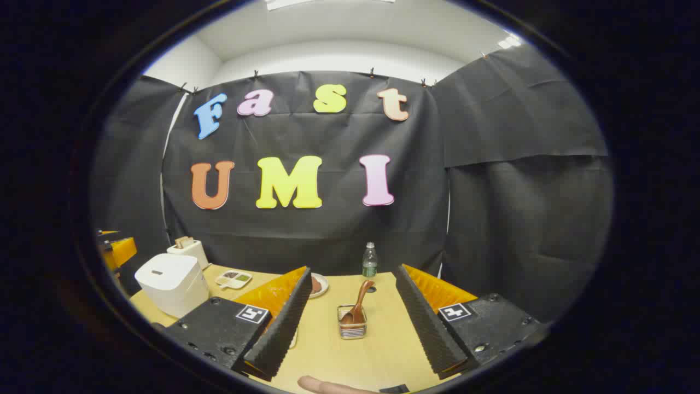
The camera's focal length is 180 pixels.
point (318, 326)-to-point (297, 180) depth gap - 50.2 cm
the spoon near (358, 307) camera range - 40.8 cm
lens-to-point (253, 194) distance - 85.6 cm
